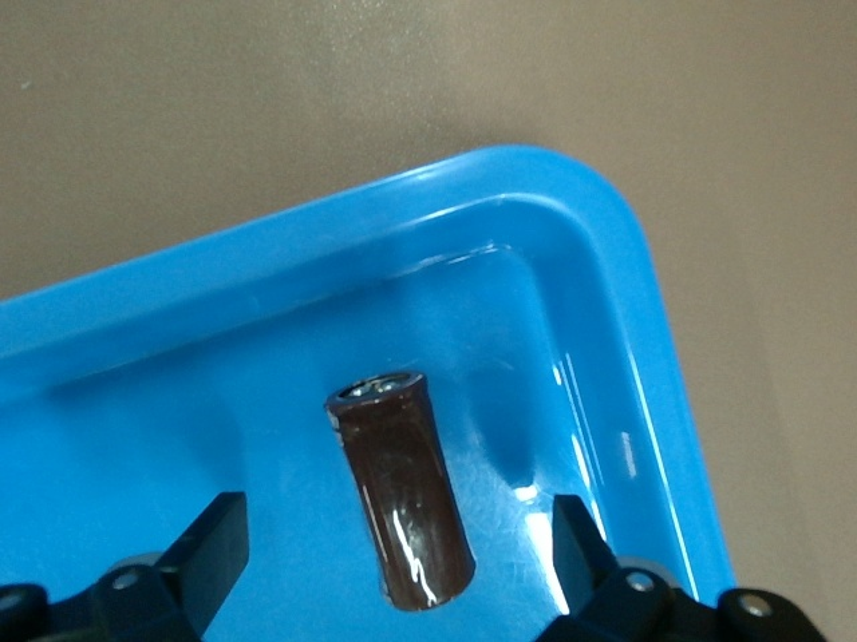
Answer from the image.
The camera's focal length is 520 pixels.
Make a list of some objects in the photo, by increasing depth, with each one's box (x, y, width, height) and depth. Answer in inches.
- brown cylindrical capacitor: [325, 373, 150, 238], 5.3 in
- blue plastic tray: [0, 147, 734, 495], 6.2 in

